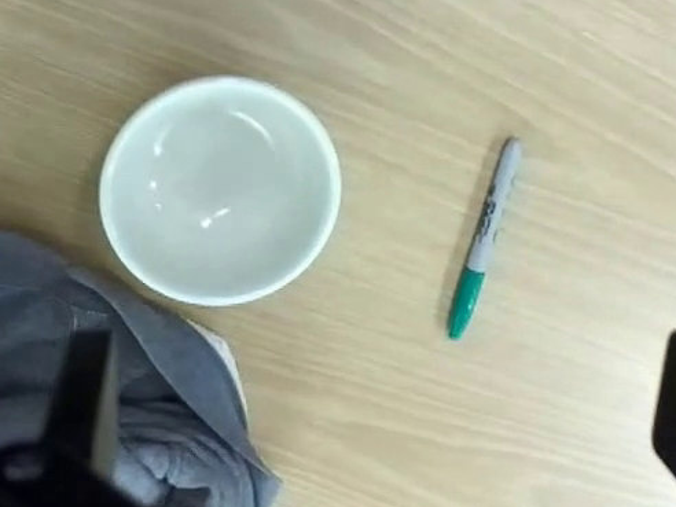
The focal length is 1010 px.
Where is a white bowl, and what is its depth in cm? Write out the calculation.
Location: (220, 169)
Edges: (99, 191), (340, 191)
Size in pixels = 340 − 99 = 241 px
Actual size ≈ 12.8 cm
Distance = focal length × actual size ÷ size in pixels = 1010 × 12.8 ÷ 241 = 53.6 cm
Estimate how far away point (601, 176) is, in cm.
62.3
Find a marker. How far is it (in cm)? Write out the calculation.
Location: (470, 282)
Edges: (452, 340), (516, 139)
Size in pixels = √((516 − 452)² + (340 − 139)²) = 211 px
Actual size ≈ 13.1 cm
Distance = focal length × actual size ÷ size in pixels = 1010 × 13.1 ÷ 211 = 62.7 cm
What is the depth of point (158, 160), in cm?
56.9
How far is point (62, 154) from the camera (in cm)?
58.4
